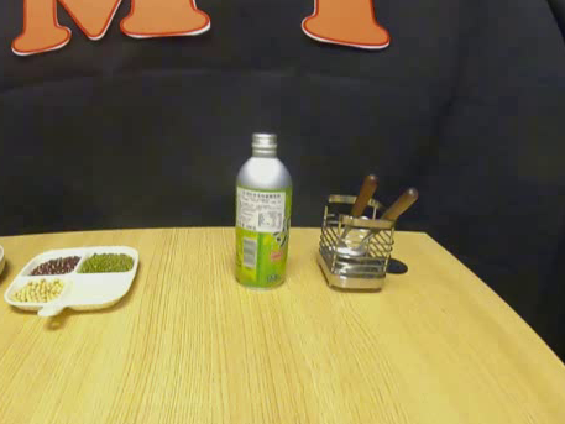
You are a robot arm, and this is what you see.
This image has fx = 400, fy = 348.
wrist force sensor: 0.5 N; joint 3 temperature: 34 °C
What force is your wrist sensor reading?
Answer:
0.5 N
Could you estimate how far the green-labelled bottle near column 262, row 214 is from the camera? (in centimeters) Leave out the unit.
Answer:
42.1
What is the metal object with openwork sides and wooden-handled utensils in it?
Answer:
It is a metal utensil holder.
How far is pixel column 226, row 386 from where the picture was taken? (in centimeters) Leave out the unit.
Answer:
28.8
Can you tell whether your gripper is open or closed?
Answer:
No, it isn't in view
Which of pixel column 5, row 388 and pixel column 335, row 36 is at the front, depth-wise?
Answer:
pixel column 5, row 388
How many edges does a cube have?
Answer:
12 edges
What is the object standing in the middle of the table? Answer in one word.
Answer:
Bottle
